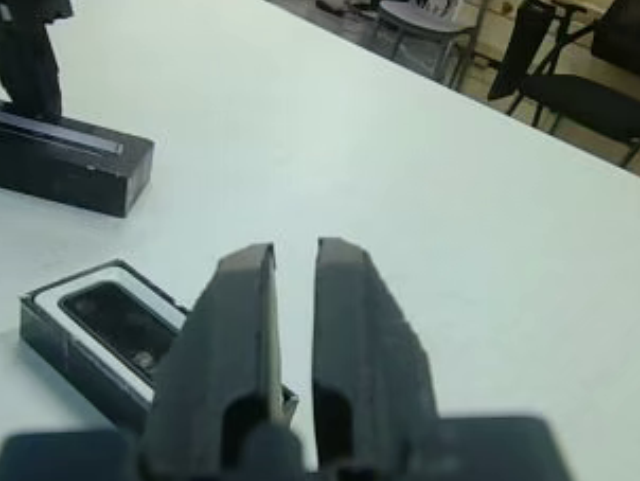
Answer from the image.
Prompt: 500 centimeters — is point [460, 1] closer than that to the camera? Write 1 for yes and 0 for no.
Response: 1

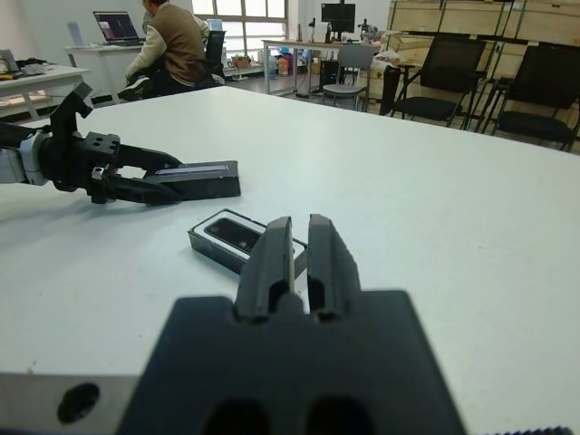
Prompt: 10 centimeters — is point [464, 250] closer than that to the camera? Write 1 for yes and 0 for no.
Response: 0

